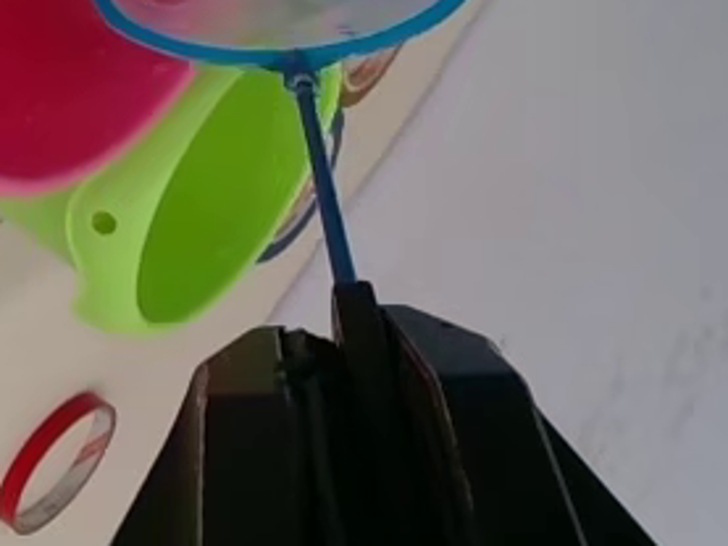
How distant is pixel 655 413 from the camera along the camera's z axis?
73.8 centimetres

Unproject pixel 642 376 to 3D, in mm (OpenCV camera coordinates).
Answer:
(195, 73, 744)

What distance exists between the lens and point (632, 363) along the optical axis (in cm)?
74.7

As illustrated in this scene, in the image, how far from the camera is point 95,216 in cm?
26.9

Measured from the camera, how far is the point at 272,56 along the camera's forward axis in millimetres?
181

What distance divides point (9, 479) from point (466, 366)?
49.6 centimetres

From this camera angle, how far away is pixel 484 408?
0.073 metres

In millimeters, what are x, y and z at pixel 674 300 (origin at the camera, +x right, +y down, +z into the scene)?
(219, 20, 753)

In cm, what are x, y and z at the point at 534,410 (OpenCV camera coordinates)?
(1.2, 1.0, 7.4)

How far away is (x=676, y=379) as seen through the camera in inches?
29.19

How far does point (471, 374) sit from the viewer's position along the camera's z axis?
76mm

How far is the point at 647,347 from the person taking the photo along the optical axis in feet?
2.454

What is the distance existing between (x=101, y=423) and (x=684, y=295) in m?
0.420

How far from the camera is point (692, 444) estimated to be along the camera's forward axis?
0.731 m
